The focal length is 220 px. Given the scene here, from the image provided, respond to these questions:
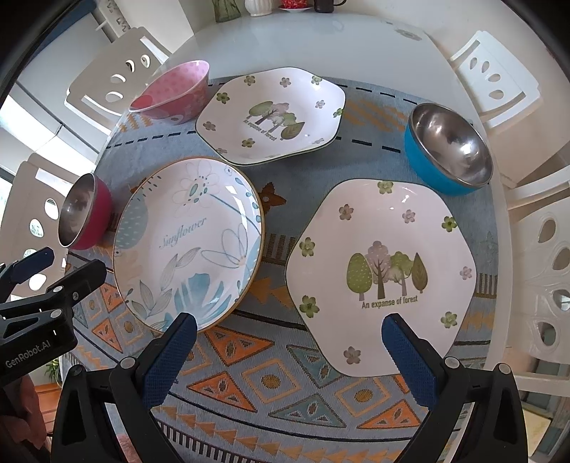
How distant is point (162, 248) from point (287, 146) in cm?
19.0

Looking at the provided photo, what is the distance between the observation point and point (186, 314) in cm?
9.4

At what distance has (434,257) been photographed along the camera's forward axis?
194 mm

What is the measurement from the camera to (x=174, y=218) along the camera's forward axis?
0.772ft

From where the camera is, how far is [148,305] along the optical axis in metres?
0.208

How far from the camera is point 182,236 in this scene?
23.0cm

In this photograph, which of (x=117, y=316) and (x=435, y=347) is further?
(x=117, y=316)

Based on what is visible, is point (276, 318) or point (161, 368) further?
point (276, 318)

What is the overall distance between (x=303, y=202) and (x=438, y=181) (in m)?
0.150

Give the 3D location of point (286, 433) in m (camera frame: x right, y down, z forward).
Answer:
(-0.001, 0.199, 0.181)

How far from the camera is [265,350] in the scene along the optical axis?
0.204 meters

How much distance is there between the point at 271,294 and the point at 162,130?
0.320 meters

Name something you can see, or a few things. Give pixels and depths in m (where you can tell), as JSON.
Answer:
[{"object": "pink dotted bowl", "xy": [172, 93], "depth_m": 0.277}, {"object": "blue steel bowl", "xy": [446, 150], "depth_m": 0.196}, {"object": "red steel bowl", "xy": [83, 215]}]

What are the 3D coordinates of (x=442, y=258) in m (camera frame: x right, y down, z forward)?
(0.161, 0.007, 0.188)

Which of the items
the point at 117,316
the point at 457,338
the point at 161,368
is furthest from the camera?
the point at 117,316

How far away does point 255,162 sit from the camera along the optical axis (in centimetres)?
20.9

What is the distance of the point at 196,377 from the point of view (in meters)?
0.204

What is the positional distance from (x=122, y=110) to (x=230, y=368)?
58.2 cm
